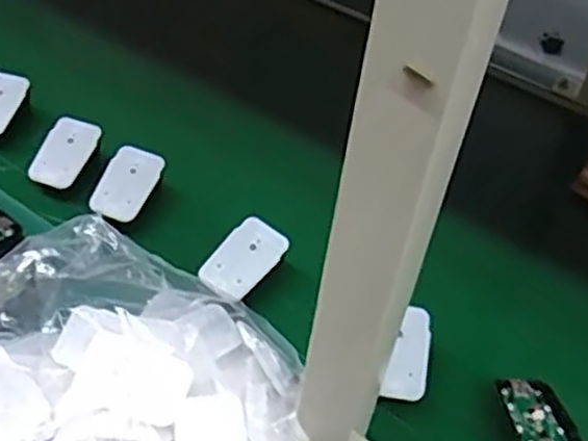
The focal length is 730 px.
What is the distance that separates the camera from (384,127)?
0.295m

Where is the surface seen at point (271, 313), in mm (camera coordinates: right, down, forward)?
(-17, 71, 557)

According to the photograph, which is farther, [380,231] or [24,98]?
[24,98]

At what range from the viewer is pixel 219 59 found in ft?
5.971

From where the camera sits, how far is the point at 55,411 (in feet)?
1.429

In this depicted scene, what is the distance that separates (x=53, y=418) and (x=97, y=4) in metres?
1.489

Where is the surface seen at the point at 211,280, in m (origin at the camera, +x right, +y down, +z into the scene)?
(-0.063, 0.046, 0.560)

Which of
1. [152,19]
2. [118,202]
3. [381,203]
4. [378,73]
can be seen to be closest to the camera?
[378,73]

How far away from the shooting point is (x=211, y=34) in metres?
1.773

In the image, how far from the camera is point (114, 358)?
46.0 cm

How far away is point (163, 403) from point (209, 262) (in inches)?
5.32

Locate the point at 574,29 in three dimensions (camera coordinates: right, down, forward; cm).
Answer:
(36.2, -24.6, 95.8)

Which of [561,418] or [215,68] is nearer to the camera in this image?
[561,418]

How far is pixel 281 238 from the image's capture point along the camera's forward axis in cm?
57.8

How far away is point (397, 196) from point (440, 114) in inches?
1.86

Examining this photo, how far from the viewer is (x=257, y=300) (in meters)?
0.558

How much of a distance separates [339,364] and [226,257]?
0.181 metres

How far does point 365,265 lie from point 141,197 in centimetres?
31.7

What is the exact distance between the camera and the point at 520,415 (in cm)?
50.5

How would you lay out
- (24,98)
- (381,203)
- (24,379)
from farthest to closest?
(24,98) → (24,379) → (381,203)

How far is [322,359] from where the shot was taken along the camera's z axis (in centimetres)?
41.6

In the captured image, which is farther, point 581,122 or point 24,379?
point 581,122

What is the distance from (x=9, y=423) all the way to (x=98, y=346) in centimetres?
6.9
